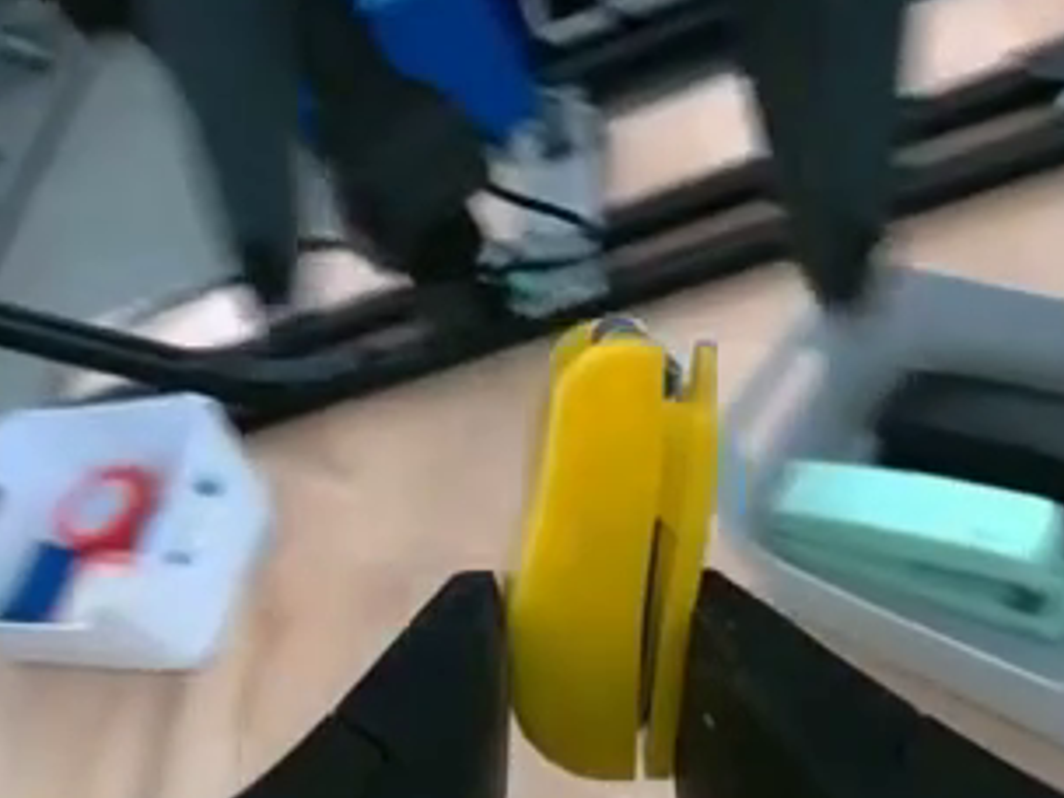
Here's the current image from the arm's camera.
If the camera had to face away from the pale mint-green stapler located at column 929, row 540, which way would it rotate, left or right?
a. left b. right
a

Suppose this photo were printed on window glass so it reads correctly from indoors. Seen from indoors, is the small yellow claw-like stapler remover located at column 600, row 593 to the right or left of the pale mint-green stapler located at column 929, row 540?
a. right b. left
b

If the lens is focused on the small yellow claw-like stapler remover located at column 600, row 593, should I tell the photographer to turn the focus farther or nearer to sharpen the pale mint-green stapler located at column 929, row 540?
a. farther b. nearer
a

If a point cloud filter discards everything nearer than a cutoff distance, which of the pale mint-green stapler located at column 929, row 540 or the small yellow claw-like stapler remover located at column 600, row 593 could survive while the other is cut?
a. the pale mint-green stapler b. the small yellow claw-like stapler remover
a

